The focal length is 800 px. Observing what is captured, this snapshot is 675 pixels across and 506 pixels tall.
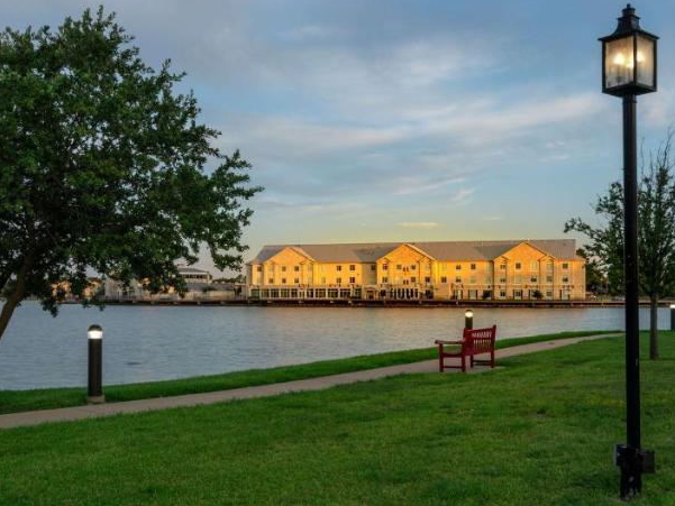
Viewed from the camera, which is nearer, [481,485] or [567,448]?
[481,485]

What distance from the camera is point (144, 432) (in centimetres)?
1058

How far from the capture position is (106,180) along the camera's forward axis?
48.4 feet

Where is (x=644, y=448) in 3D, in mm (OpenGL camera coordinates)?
(3020, -1930, -7822)

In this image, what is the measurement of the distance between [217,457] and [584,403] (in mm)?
5701

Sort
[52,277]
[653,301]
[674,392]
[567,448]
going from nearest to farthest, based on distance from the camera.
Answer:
[567,448] < [674,392] < [52,277] < [653,301]

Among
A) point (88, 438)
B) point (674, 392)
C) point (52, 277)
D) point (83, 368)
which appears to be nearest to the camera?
point (88, 438)

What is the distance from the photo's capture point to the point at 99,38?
1547 centimetres

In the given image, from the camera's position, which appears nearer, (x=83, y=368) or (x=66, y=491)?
(x=66, y=491)

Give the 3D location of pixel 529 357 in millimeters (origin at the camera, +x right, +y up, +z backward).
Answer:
(5582, -3051, -23138)

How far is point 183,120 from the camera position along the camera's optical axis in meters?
15.8

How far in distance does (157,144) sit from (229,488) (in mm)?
9510

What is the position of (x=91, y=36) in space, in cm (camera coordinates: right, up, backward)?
(-472, 415, -1541)

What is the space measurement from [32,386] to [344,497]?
27.3 metres

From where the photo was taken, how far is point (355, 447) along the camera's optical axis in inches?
357

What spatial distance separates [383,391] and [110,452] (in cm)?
688

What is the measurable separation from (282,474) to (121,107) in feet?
28.1

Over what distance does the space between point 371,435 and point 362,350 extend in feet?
134

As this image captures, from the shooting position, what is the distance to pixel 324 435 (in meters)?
10.0

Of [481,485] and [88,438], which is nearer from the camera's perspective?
[481,485]

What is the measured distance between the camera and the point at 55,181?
47.6ft

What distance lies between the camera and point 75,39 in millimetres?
15340

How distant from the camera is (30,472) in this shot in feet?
26.8
